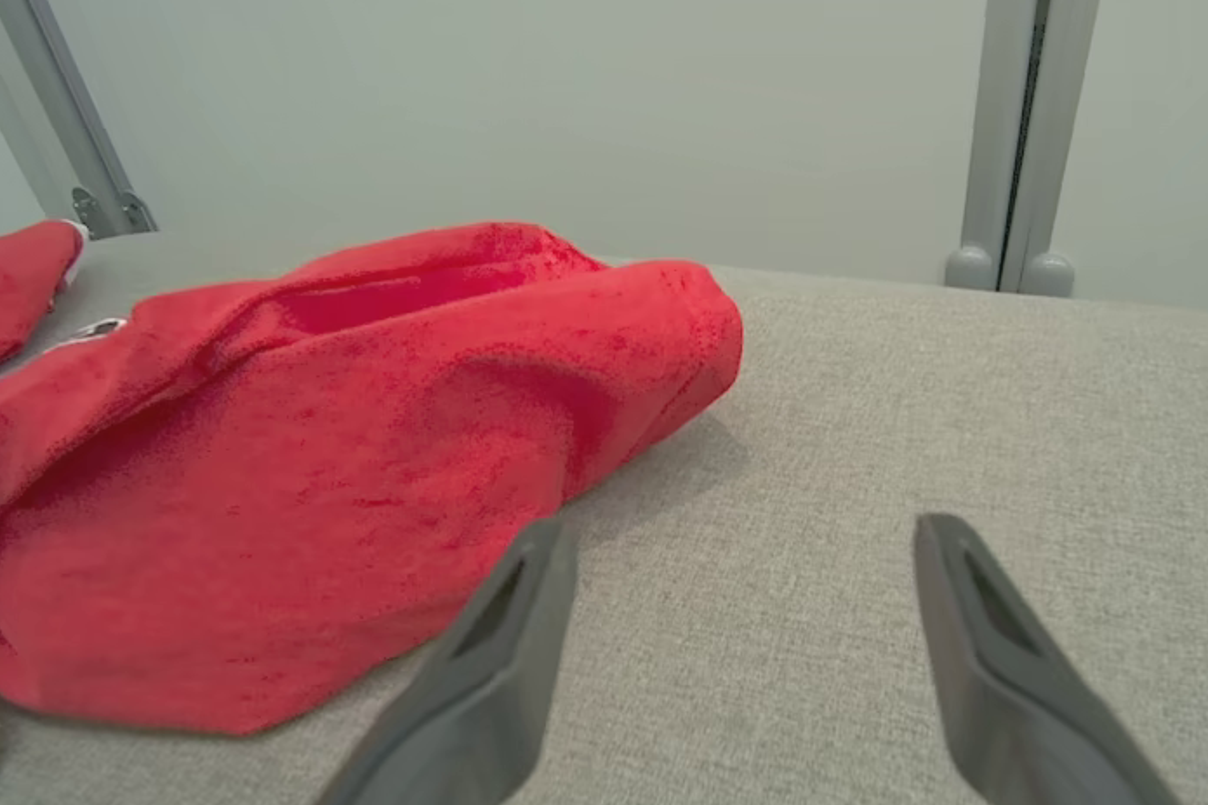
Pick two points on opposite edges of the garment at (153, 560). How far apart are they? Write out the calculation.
True span: about 10.2 cm
Edges: (88, 336), (203, 728)
Apparent span = sqrt((203 - 88)^2 + (728 - 336)^2) = 409 px
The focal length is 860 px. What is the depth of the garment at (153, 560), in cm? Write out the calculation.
Distance = focal length * true span / apparent span = 860 * 10.2 / 409 = 21.4 cm
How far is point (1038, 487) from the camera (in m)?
0.28
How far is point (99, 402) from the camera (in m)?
0.20
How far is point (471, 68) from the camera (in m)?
0.78
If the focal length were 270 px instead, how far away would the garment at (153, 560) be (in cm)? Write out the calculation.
Distance = focal length * true span / apparent span = 270 * 10.2 / 409 = 6.7 cm
